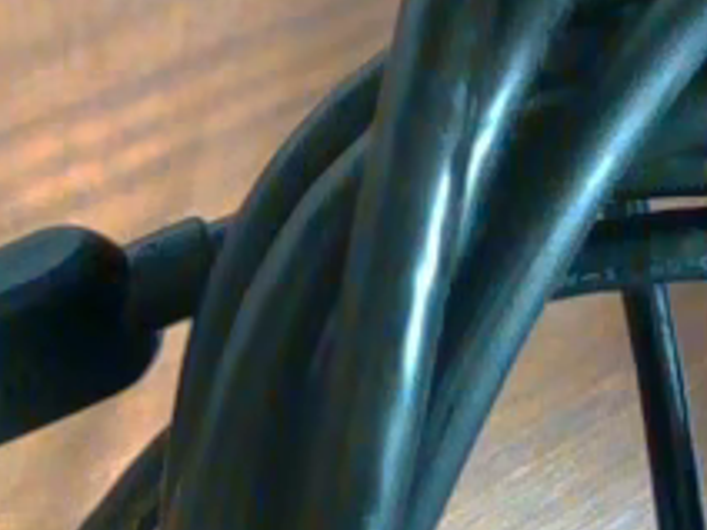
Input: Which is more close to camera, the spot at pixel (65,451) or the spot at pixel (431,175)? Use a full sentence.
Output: Between the spot at pixel (65,451) and the spot at pixel (431,175), the one closer to the camera is the spot at pixel (431,175).
